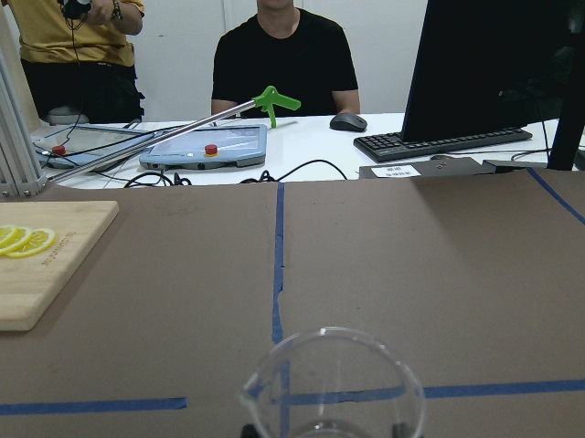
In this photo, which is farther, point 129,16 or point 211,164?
point 129,16

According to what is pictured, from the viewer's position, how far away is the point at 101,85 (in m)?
1.472

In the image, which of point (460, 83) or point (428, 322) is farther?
point (460, 83)

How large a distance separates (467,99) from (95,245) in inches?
24.21

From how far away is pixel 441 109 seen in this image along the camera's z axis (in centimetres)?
70.2

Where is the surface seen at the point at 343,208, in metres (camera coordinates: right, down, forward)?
(0.070, -0.013, 0.600)

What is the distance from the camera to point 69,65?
155.2 centimetres

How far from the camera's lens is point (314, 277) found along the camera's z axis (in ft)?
1.531

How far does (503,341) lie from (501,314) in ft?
0.122

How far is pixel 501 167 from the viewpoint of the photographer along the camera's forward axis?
0.833m

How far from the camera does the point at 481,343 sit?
379mm

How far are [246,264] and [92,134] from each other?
2.804ft

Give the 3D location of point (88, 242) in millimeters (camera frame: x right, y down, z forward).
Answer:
(-250, 30, 515)

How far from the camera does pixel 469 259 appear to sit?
487 millimetres

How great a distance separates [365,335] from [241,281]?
0.488 feet

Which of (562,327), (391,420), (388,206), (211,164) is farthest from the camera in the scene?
(211,164)

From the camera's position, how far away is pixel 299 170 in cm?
97.5

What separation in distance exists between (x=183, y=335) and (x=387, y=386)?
0.189 metres

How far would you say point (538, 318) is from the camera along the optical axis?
1.326 ft

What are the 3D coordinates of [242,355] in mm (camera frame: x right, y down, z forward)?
(-45, 122, 375)

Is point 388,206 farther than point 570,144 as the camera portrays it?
No

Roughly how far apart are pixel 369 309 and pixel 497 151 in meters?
0.787

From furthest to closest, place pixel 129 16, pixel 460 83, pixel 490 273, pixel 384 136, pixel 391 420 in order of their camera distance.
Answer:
pixel 129 16, pixel 384 136, pixel 460 83, pixel 490 273, pixel 391 420
